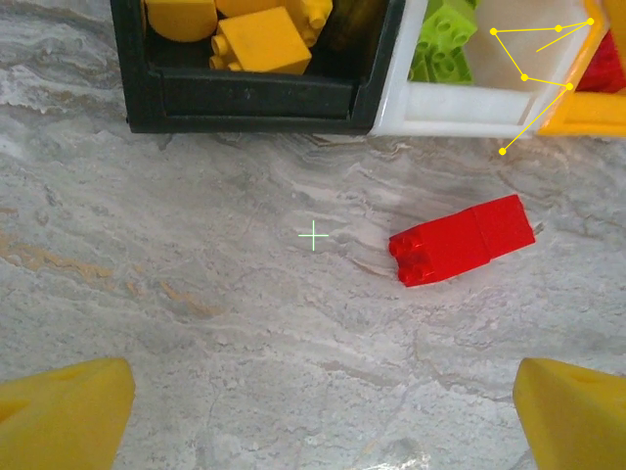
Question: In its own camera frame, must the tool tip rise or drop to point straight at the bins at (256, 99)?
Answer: up

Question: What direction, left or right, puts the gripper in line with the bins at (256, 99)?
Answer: left

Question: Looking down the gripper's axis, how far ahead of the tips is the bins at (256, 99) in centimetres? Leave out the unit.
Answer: 12.1

